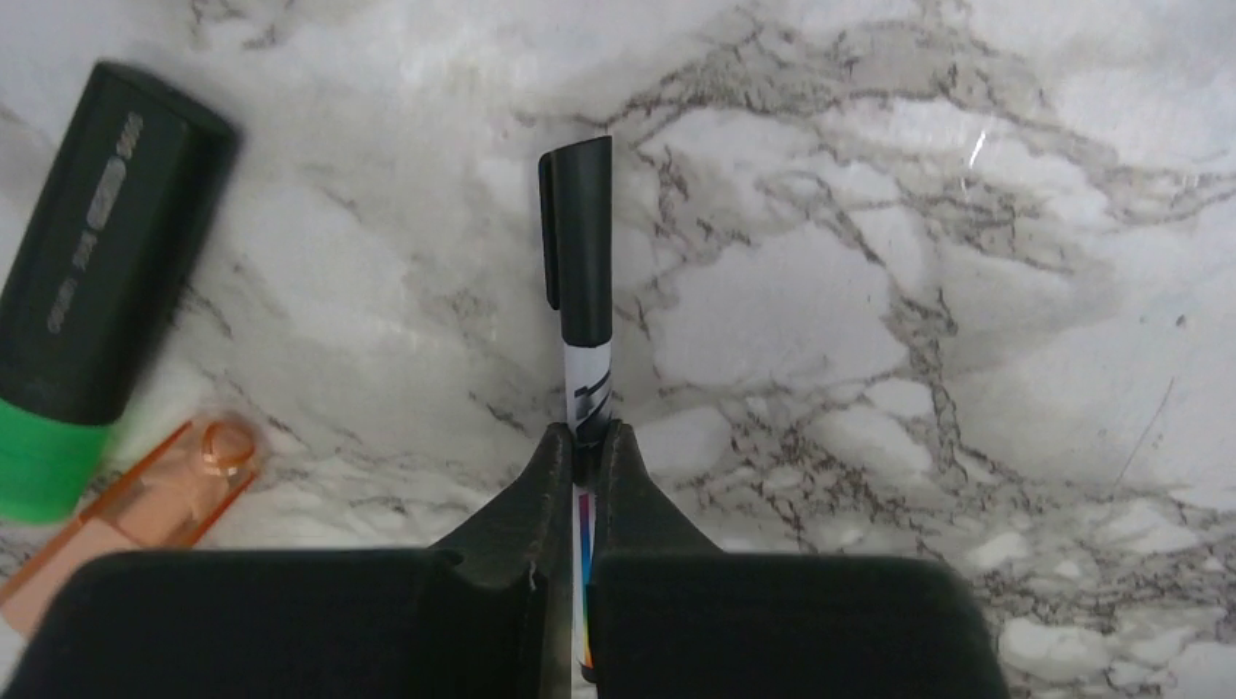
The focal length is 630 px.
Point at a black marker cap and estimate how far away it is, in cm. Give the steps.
Location: (577, 166)
Edges: (575, 144), (575, 345)
Size in pixels = 345 - 144 = 201 px
Real size: about 3.9 cm
Depth = focal length * real size / size in pixels = 630 * 3.9 / 201 = 12.2 cm
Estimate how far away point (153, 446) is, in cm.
15.4
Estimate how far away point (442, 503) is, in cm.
16.3
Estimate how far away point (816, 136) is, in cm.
12.8
